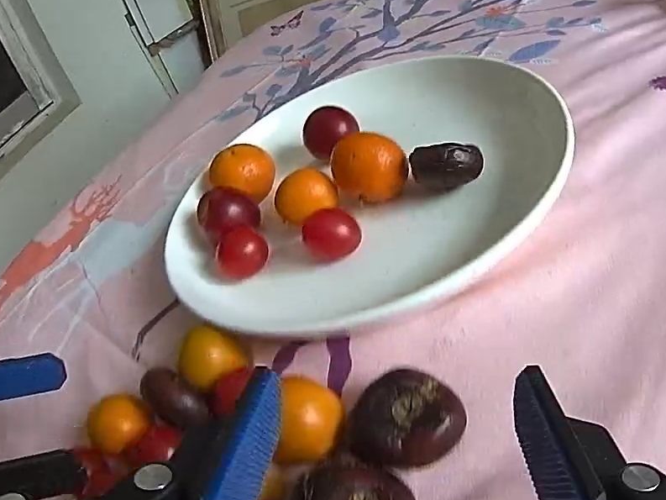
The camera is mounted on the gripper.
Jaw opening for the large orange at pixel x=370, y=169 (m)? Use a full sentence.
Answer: The estimated width of the large orange at pixel x=370, y=169 is 0.046 metres.
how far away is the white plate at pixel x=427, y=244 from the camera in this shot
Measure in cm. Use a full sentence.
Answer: From where the picture was taken, the white plate at pixel x=427, y=244 is about 27.6 centimetres away.
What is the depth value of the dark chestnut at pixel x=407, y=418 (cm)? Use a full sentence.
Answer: The dark chestnut at pixel x=407, y=418 is at a depth of 18.8 centimetres.
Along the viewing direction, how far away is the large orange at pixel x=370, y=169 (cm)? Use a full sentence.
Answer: From where the picture was taken, the large orange at pixel x=370, y=169 is about 28.7 centimetres away.
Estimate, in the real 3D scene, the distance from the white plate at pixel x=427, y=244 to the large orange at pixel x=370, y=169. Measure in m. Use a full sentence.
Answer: The direct distance between the white plate at pixel x=427, y=244 and the large orange at pixel x=370, y=169 works out to 0.053 metres.
